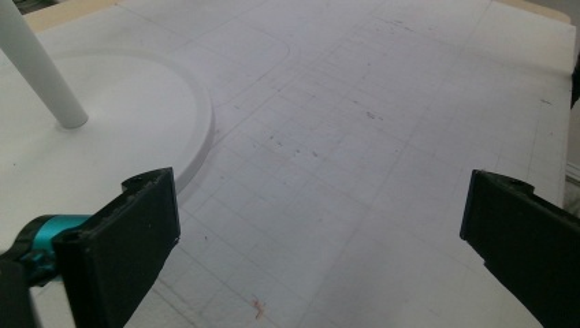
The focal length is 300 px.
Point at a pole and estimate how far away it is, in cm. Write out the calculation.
Location: (21, 45)
Edges: (23, 74), (49, 57)
Apparent size = sqrt((49 - 23)^2 + (74 - 57)^2) = 31 px
Real size: about 1.9 cm
Depth = focal length * real size / apparent size = 300 * 1.9 / 31 = 18.4 cm
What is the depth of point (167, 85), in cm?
26.2
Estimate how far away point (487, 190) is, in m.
0.082
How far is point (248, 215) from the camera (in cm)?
20.0
